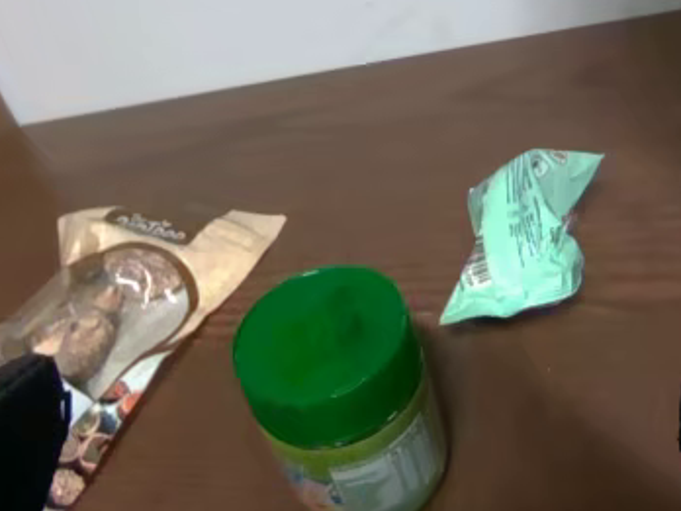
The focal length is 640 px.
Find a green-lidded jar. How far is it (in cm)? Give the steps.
Location: (329, 351)
Endpoints: (263, 428), (424, 370)
Size in pixels = sqrt((424 - 263)^2 + (428 - 370)^2) = 171 px
Real size: about 6.0 cm
Depth = focal length * real size / size in pixels = 640 * 6.0 / 171 = 22.5 cm
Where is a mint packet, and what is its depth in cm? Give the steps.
Location: (525, 265)
Endpoints: (474, 232), (581, 249)
Size in pixels = sqrt((581 - 474)^2 + (249 - 232)^2) = 108 px
Real size: about 5.0 cm
Depth = focal length * real size / size in pixels = 640 * 5.0 / 108 = 29.6 cm
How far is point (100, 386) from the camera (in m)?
0.33
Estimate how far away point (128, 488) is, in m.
0.29
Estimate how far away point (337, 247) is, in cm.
40.3
